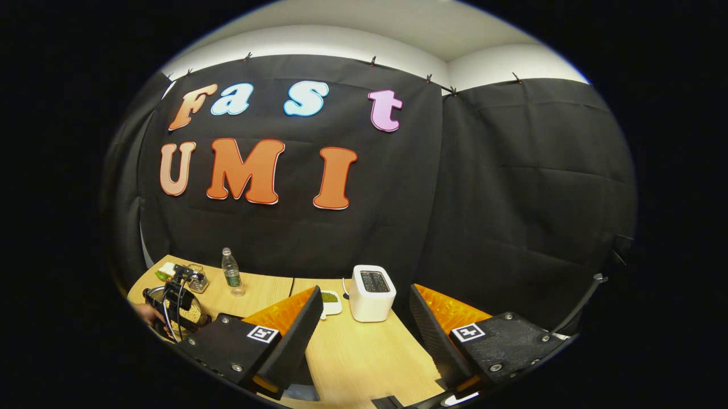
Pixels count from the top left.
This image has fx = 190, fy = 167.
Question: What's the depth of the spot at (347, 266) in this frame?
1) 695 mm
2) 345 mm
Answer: 1

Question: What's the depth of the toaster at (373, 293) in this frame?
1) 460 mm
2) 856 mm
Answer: 1

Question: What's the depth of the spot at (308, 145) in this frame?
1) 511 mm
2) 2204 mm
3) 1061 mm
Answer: 1

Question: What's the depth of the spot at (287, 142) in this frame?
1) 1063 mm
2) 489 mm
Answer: 2

